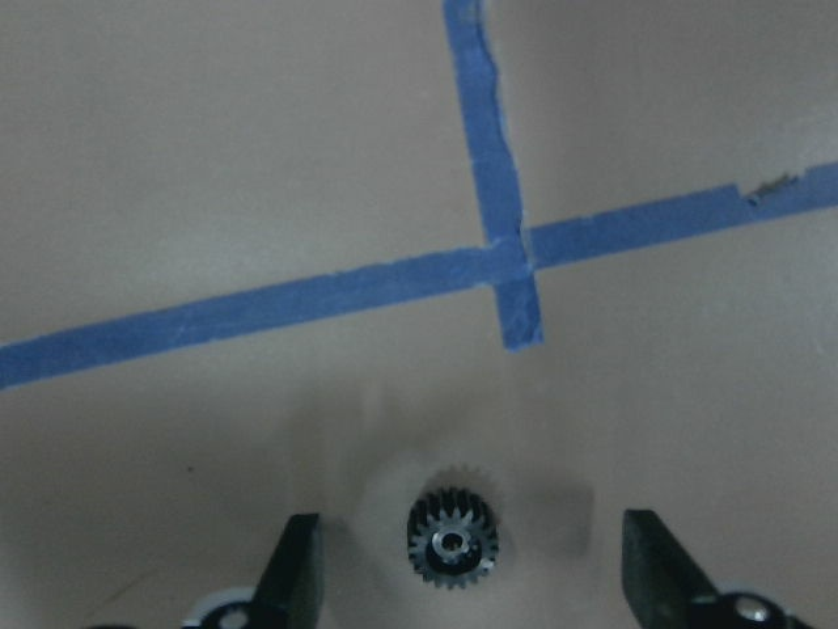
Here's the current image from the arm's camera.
how much do i slide the jaws over and up or down so they're lined up on the small black toothed bearing gear at (452, 533)
Reply in plain English.
It needs 0.5 centimeters to the left and 0.5 centimeters up.

How far does the small black toothed bearing gear at (452, 533) lie from the point of view of this shot? Reply in plain English.
Approximately 14.9 centimeters.

